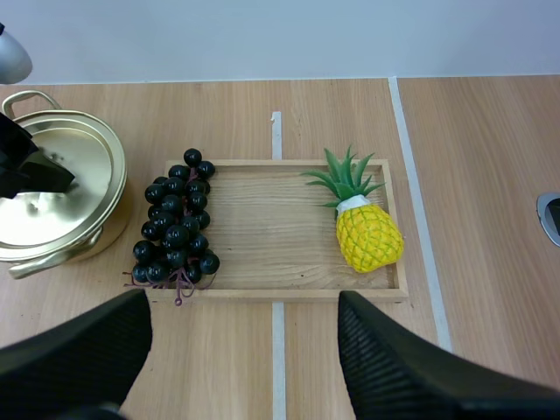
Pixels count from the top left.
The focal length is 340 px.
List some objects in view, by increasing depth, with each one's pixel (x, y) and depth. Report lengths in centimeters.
1. yellow toy pineapple: [368, 238], 31.4 cm
2. gold metal pot: [39, 232], 31.4 cm
3. black grape bunch: [174, 248], 31.6 cm
4. wooden tray: [269, 233], 37.6 cm

